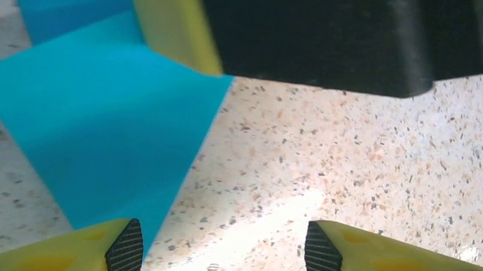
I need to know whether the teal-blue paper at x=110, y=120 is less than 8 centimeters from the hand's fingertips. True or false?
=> True
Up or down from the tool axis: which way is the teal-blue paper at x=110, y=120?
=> Up
